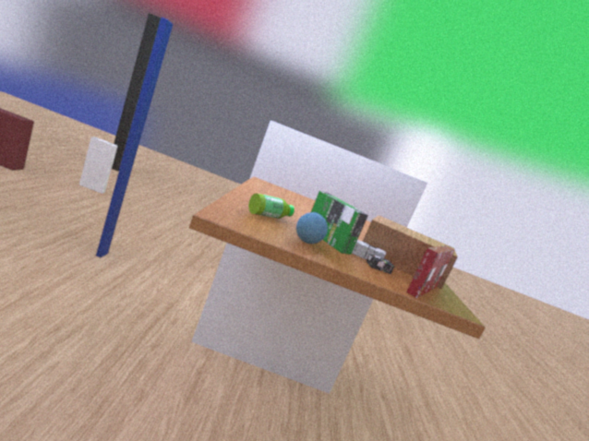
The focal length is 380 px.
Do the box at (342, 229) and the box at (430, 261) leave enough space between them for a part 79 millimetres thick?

yep

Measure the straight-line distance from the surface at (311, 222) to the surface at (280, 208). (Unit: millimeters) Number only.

139

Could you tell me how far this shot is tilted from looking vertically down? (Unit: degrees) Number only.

78

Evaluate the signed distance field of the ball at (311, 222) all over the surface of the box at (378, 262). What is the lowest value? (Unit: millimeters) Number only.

117

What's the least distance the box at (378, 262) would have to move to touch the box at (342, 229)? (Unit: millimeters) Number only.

36

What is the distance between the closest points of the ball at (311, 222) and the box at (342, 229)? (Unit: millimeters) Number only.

45

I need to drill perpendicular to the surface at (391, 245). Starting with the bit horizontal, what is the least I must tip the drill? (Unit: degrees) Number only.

0

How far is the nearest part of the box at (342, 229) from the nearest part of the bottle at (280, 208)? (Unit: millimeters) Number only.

39

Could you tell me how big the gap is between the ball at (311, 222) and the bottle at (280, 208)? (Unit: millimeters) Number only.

84

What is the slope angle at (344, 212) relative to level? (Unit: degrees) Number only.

89

